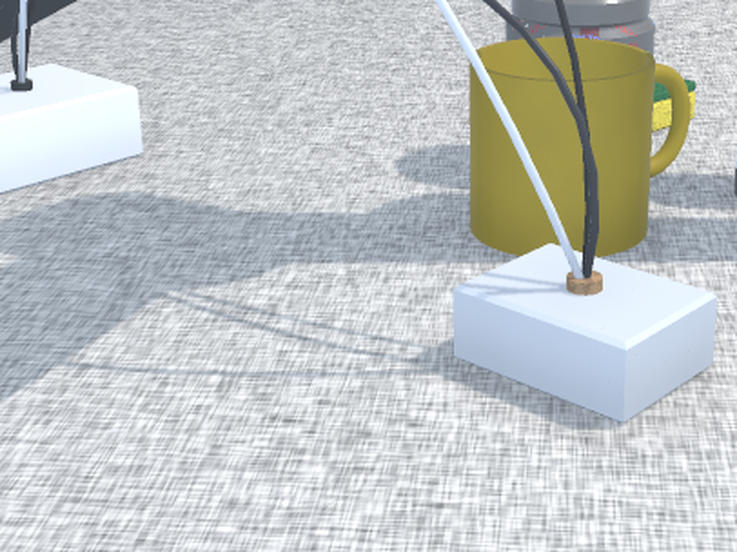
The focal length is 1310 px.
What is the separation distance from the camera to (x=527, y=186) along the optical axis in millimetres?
618

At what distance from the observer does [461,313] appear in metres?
0.523

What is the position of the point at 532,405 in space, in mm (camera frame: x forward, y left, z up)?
(497, -62, -49)

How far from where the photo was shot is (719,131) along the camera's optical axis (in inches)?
31.97

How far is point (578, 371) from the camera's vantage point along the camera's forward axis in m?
0.487

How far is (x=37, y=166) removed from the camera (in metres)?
0.748

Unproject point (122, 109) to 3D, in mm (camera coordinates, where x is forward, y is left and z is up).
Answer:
(778, 143, 97)

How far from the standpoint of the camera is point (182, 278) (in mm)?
622

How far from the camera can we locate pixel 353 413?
0.498m

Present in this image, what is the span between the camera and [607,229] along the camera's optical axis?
24.59 inches

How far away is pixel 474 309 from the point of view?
1.696 feet

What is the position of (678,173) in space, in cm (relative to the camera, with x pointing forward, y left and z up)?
(74.0, -17.7, 5.8)
